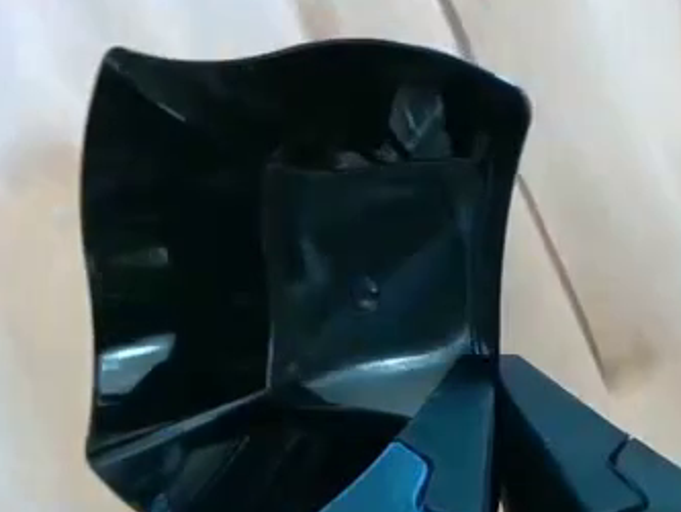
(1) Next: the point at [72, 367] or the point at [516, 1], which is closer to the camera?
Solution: the point at [516, 1]
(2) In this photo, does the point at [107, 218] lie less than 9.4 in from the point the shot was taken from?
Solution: yes
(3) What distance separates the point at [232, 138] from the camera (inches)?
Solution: 5.3 in
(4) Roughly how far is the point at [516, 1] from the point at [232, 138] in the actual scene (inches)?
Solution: 4.6 in
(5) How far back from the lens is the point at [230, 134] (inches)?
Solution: 5.3 in
